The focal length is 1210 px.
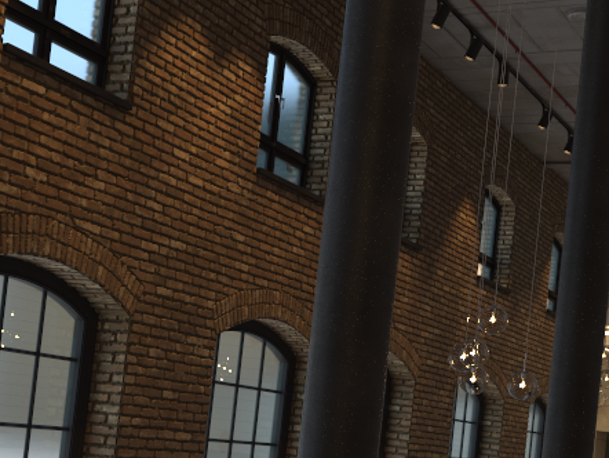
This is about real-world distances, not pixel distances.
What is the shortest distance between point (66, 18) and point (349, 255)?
4.57 m

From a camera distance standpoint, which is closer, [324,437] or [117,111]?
[324,437]

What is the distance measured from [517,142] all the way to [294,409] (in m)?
7.52

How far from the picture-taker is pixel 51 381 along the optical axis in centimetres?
947

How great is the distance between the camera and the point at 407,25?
5.96 m

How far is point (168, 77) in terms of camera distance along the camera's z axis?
10.3 metres

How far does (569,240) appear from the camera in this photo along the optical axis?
989cm

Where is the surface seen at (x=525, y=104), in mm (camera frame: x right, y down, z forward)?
(2946, -1652, 17234)

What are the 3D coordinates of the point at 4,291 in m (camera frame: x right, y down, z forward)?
(-2.24, 0.46, 8.92)

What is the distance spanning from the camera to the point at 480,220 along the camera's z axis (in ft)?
58.2

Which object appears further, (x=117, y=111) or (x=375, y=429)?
(x=117, y=111)

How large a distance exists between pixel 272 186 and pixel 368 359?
640 centimetres

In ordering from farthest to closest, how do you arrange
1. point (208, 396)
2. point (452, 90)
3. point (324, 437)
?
point (452, 90), point (208, 396), point (324, 437)

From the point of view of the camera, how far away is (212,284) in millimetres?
10997

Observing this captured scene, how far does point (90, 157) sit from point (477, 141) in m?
9.16

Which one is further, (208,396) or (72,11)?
(208,396)

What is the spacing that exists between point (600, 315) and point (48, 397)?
4.34 m

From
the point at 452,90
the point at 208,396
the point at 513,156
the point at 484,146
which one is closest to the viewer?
the point at 208,396

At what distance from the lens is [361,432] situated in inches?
222

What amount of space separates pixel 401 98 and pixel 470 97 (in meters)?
11.4

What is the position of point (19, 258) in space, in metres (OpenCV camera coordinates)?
(-2.13, 0.21, 8.96)

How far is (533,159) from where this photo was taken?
65.6 feet

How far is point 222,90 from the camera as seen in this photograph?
11.1 metres
